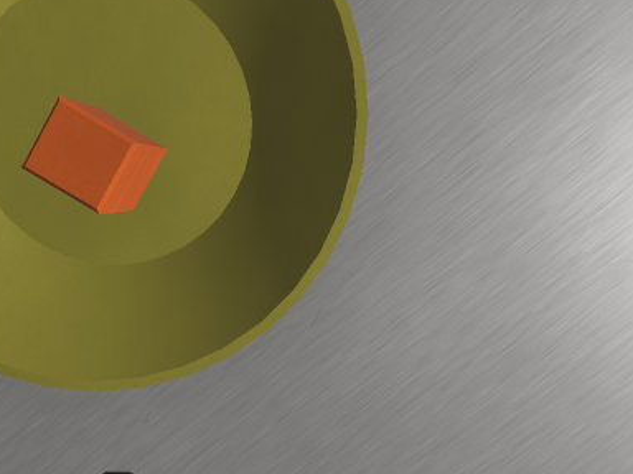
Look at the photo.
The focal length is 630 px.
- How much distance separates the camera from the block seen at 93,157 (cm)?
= 16.1
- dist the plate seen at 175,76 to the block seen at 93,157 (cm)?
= 4.0
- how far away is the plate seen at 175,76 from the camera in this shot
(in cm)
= 18.6
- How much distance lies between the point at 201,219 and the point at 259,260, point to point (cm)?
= 2.4
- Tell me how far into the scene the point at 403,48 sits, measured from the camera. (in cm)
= 18.7
